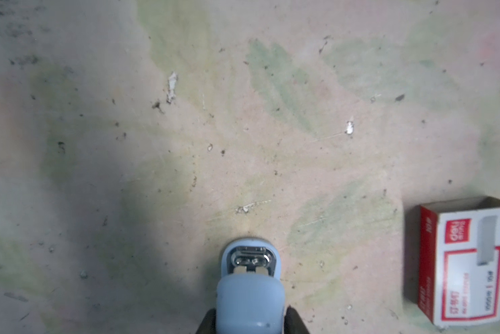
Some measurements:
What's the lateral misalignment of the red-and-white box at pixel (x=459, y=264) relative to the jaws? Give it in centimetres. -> 9.1 cm right
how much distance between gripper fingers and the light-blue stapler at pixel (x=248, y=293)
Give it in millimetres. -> about 18 mm
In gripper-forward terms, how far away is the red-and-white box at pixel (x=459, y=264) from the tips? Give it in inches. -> about 0.4 in
